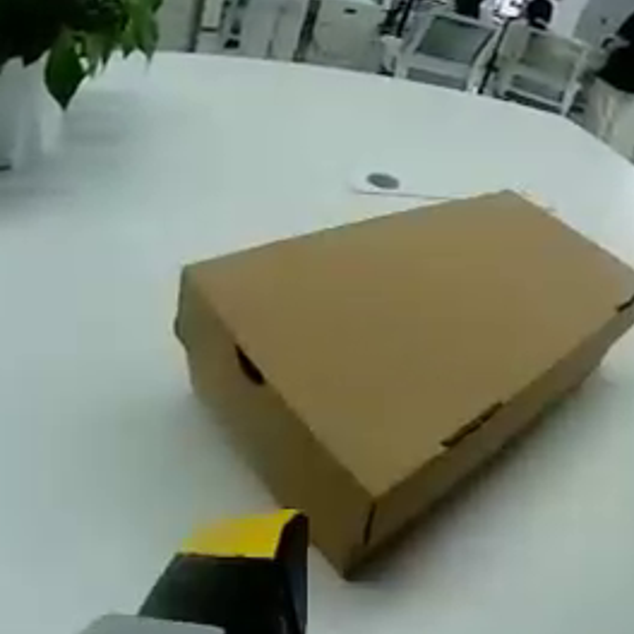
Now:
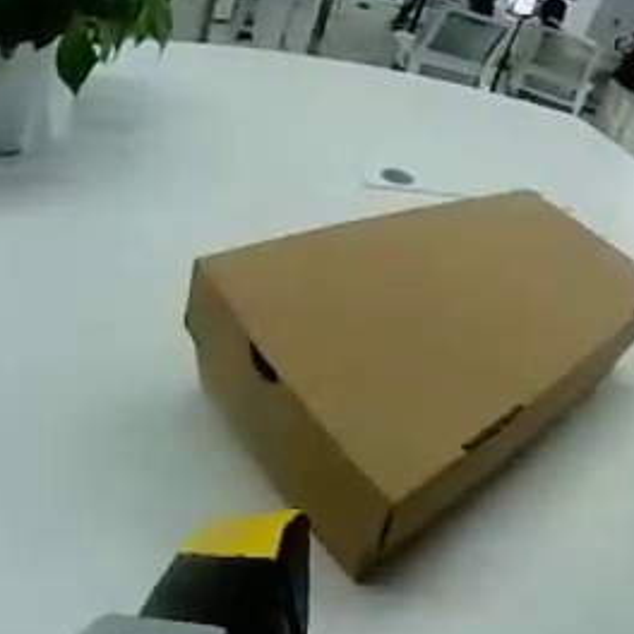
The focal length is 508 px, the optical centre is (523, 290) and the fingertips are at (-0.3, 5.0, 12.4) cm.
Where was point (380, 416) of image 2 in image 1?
[362, 415]
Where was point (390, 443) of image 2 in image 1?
[372, 442]
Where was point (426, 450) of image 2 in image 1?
[406, 447]
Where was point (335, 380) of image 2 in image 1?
[319, 382]
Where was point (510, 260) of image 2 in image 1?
[491, 260]
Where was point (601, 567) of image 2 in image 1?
[590, 563]
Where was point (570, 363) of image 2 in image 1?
[553, 359]
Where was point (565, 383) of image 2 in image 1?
[549, 378]
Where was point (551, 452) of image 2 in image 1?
[539, 446]
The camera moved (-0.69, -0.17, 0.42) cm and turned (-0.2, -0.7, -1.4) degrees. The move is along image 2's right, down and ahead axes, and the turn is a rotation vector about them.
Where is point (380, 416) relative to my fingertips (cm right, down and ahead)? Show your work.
Same point in image 1: (362, 415)
Lens distortion: too large to triangulate
Estimated depth ≈ 18.5 cm
Right of the camera ≈ -5.5 cm
Down from the camera ≈ 4.8 cm
Offset = (right, down, depth) - fingertips = (-5.5, 4.8, 18.5) - (-0.3, 5.0, 12.4) = (-5.2, -0.2, 6.1) cm
Would the fingertips close on that exact spot? no
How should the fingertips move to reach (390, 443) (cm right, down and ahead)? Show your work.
Same point in image 1: (372, 442)
Lens distortion: too large to triangulate
Estimated depth ≈ 17.7 cm
Right of the camera ≈ -4.9 cm
Down from the camera ≈ 5.6 cm
Offset = (right, down, depth) - fingertips = (-4.9, 5.6, 17.7) - (-0.3, 5.0, 12.4) = (-4.6, 0.6, 5.3) cm
Would the fingertips close on that exact spot? no
